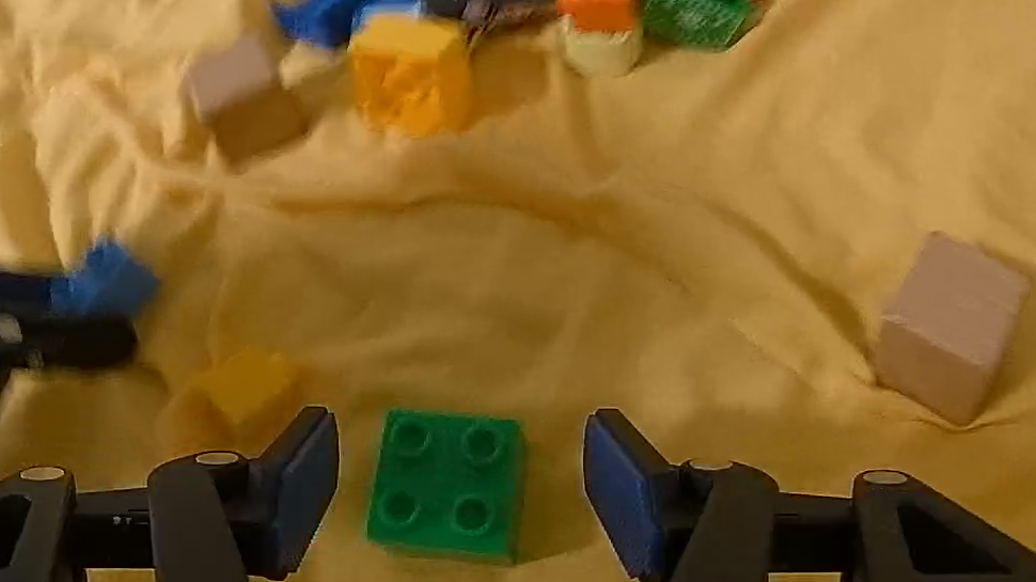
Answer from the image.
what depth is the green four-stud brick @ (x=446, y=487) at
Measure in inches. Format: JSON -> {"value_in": 6.3}
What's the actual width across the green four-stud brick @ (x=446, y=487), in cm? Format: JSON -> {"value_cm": 3.2}
